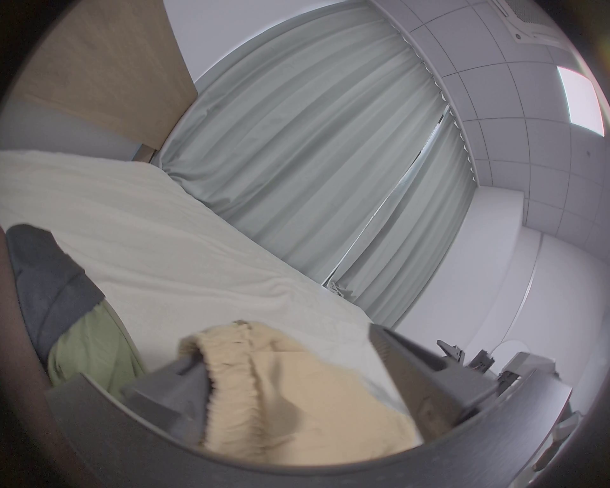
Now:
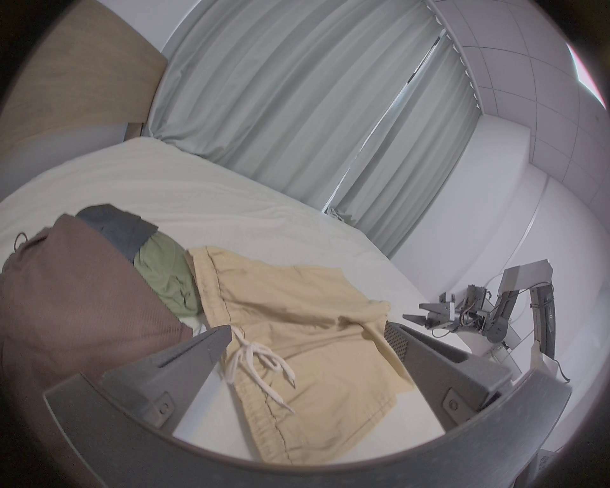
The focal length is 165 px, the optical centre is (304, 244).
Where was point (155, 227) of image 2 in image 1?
[100, 295]
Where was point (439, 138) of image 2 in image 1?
[440, 213]
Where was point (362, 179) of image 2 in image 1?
[367, 254]
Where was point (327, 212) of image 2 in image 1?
[327, 285]
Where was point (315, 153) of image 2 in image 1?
[323, 223]
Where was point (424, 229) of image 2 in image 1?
[425, 305]
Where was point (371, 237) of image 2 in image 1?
[371, 314]
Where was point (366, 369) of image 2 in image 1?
out of view
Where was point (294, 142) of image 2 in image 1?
[303, 209]
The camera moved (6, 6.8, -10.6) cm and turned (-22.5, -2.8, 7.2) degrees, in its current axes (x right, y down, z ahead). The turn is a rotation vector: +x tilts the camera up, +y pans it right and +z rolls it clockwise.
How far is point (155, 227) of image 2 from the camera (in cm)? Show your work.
In image 1: (100, 295)
Lens distortion: too large to triangulate
Depth by eye ~ 22.9 cm
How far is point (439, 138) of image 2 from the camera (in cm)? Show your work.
In image 1: (440, 213)
Lens distortion: too large to triangulate
Depth by eye ~ 125.7 cm
